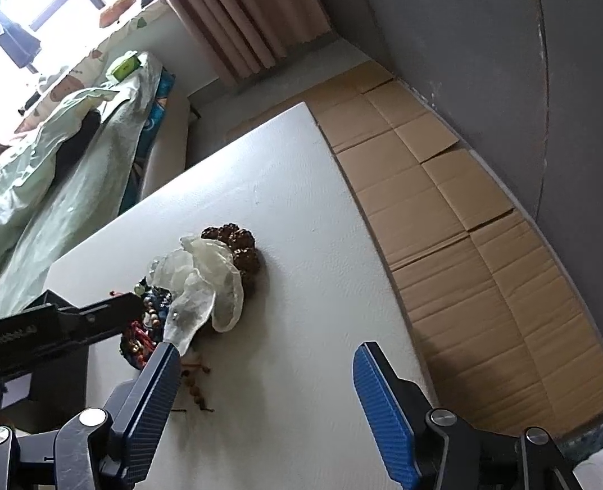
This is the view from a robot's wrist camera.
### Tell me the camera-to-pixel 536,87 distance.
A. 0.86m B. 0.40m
B. 0.40m

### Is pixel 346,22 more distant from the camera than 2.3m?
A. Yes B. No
B. No

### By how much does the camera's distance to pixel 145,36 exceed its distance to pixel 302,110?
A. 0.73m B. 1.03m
B. 1.03m

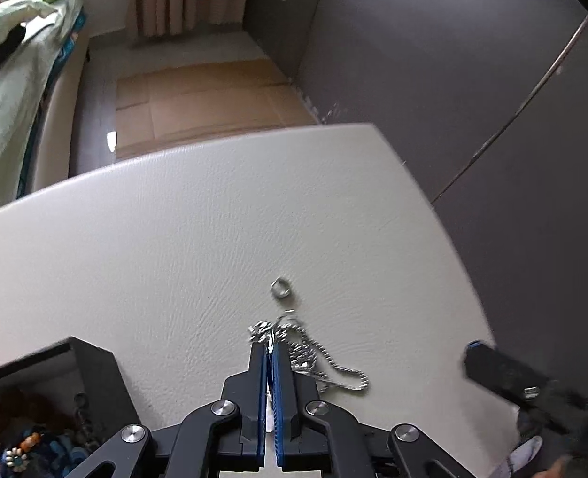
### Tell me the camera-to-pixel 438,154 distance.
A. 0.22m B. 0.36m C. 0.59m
C. 0.59m

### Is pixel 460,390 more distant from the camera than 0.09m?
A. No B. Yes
B. Yes

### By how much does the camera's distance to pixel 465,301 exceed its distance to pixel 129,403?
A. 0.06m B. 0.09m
B. 0.09m

